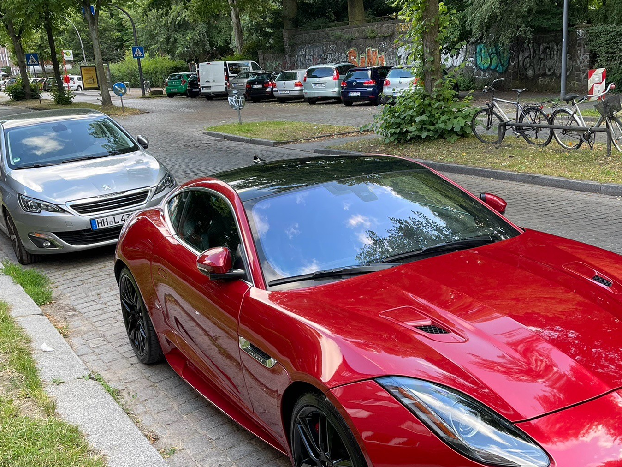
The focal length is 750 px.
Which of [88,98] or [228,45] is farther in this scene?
[228,45]

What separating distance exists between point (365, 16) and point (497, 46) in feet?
50.5

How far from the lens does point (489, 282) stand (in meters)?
3.36

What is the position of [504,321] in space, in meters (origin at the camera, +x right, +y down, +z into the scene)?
(0.79, 0.36, 2.98)

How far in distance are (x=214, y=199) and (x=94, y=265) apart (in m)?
4.78

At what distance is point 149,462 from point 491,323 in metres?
1.92

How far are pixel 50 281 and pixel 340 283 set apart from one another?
216 inches

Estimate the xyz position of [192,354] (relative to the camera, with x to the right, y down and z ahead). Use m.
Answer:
(-0.69, 0.71, 4.41)

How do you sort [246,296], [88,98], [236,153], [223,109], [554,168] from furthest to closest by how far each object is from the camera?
[88,98]
[223,109]
[236,153]
[554,168]
[246,296]

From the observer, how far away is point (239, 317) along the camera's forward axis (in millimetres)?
3628

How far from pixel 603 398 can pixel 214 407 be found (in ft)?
9.01

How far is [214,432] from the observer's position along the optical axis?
14.2 ft

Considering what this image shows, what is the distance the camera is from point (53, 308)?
23.5 ft

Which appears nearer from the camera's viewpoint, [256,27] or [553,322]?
[553,322]

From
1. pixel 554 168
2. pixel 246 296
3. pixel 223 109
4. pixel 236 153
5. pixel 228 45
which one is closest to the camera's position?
pixel 246 296

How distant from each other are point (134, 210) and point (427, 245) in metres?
5.57

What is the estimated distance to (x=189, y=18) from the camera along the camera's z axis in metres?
57.7

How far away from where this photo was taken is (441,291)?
3275 millimetres

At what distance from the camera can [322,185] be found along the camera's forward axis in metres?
4.19

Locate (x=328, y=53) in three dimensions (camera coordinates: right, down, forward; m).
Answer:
(1.03, -10.03, 42.59)

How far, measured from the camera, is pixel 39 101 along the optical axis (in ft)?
154

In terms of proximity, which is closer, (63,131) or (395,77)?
(63,131)

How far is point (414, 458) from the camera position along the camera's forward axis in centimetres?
253
